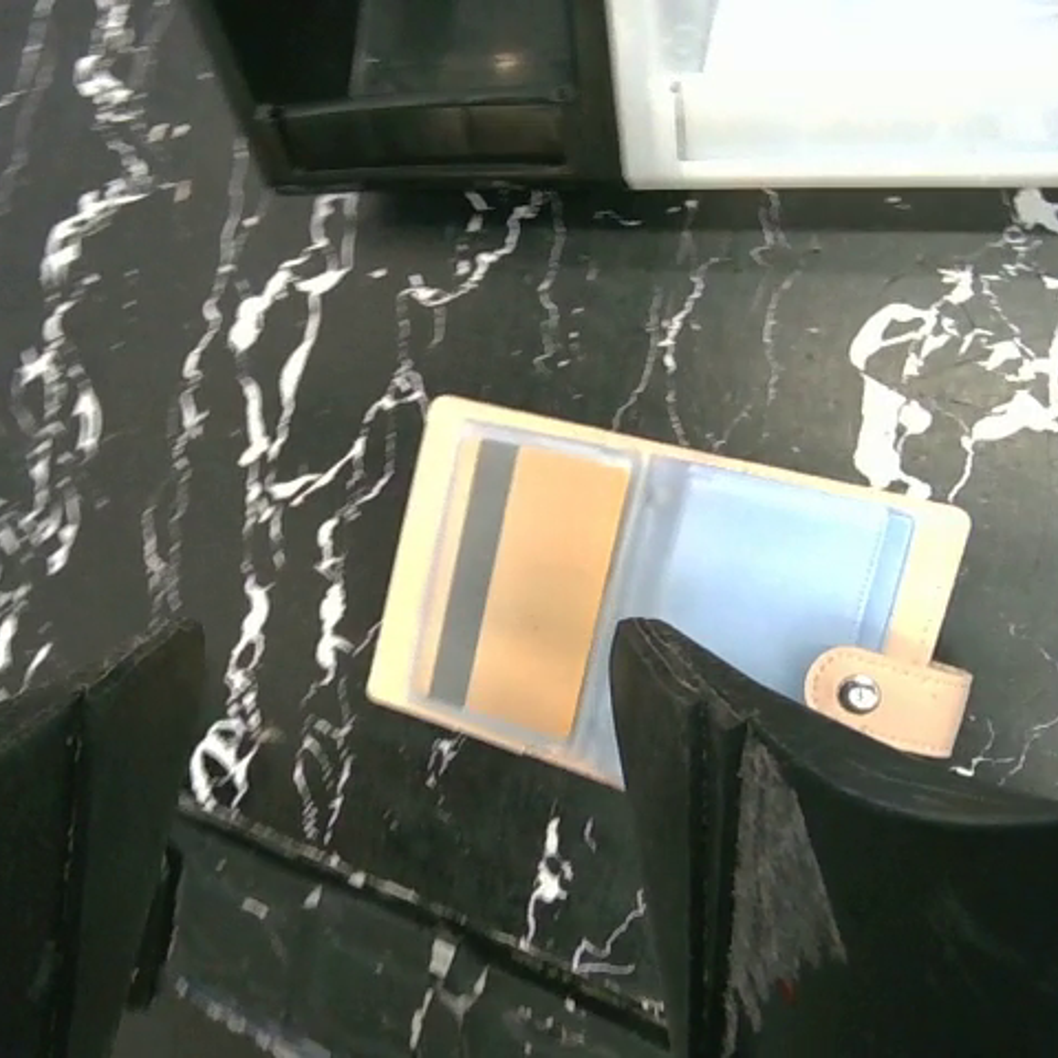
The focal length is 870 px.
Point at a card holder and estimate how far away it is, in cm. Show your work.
Location: (552, 530)
Edges: (395, 560), (968, 685)
Size in pixels = √((968 - 395)² + (685 - 560)²) = 586 px
Physical size ≈ 16.8 cm
Distance from the camera = focal length × physical size / size in pixels = 870 × 16.8 / 586 = 24.9 cm
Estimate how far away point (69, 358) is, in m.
0.363
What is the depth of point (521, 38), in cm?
27.4
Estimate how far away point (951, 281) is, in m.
0.227
